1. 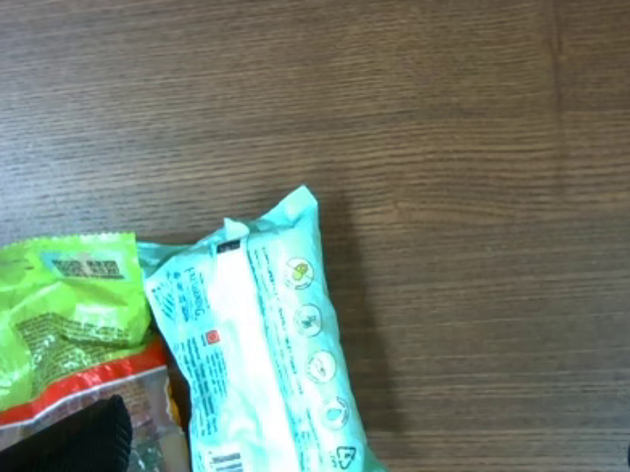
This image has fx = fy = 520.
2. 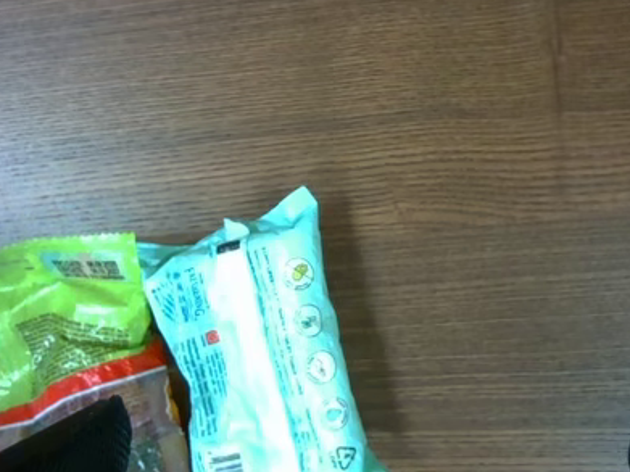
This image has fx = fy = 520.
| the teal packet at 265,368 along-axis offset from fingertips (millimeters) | 93 |
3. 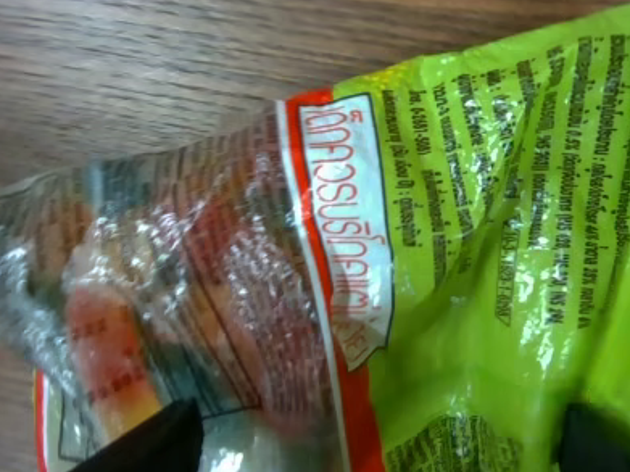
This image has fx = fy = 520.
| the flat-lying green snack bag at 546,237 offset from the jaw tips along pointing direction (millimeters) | 12 |
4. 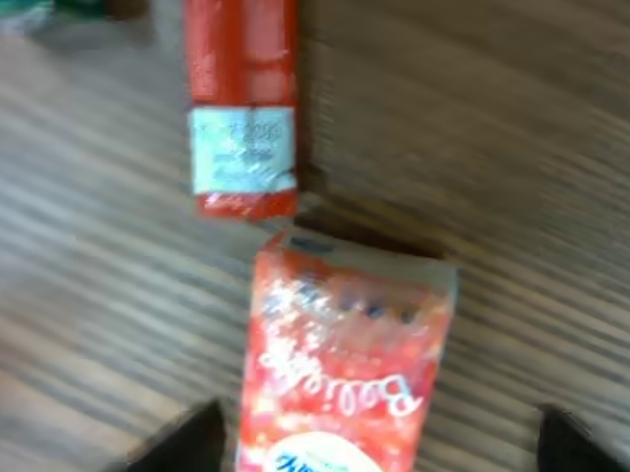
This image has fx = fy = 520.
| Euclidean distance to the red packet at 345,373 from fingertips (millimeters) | 38 |
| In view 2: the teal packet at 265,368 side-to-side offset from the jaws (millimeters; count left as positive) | +46 |
